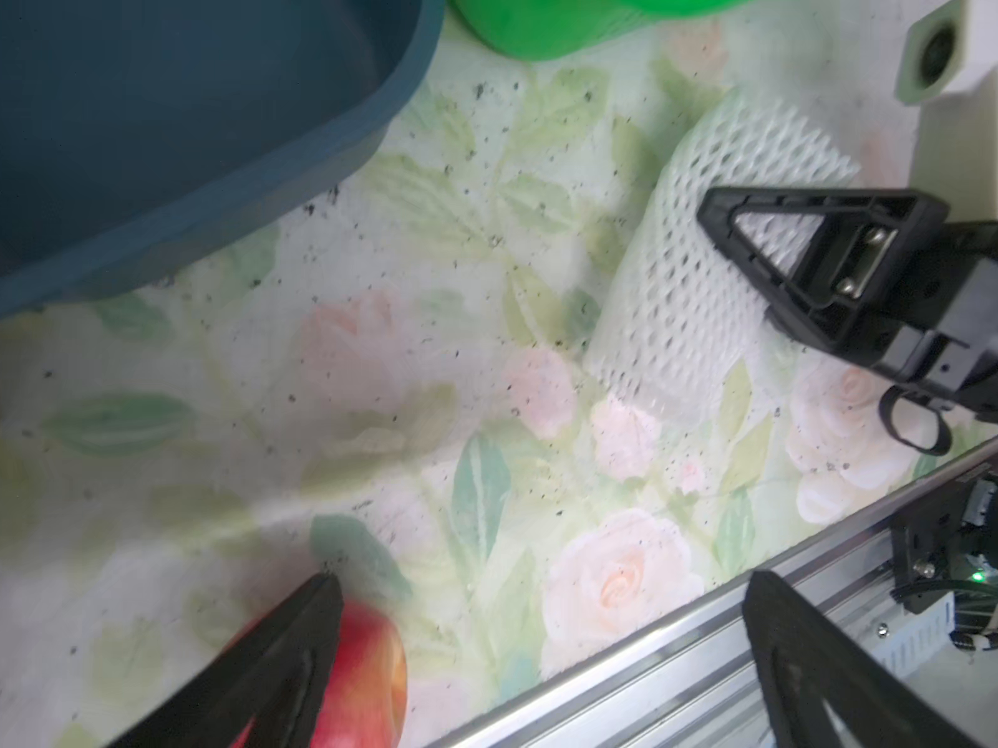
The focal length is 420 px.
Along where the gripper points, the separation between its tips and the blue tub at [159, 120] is 9.1 centimeters.
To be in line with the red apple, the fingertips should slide 5.6 centimeters left.
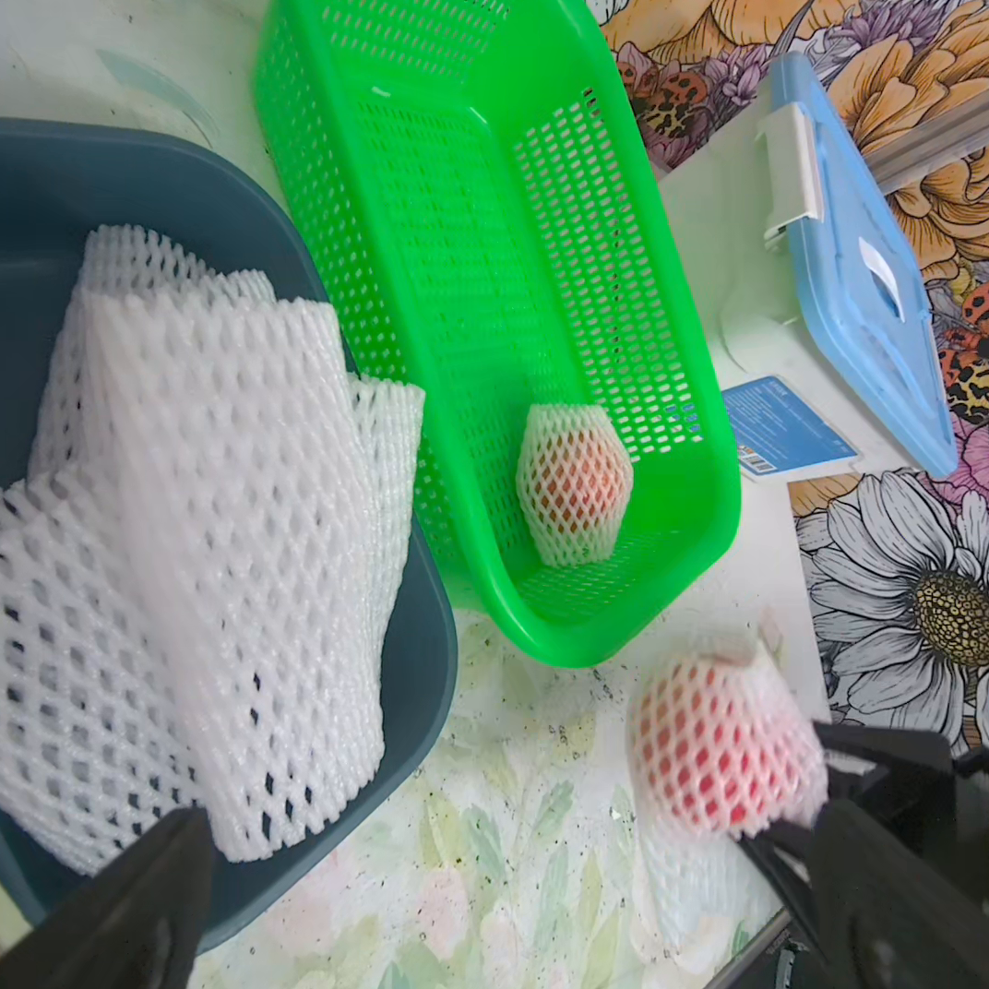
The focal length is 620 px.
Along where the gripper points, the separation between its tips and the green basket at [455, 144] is 43.6 centimeters.
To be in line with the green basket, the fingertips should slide 4.5 centimeters left.
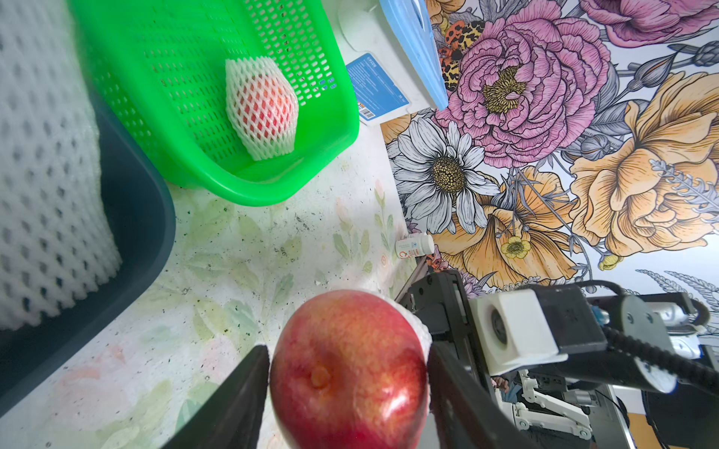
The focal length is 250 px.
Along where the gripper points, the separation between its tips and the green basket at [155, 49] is 20.6 centimeters.
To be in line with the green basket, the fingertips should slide 17.8 centimeters left.
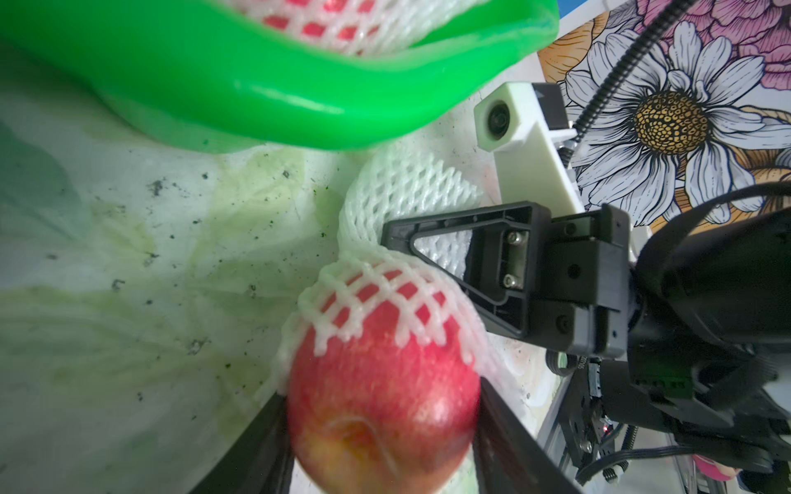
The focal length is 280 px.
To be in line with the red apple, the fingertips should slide 0.1 centimeters left.
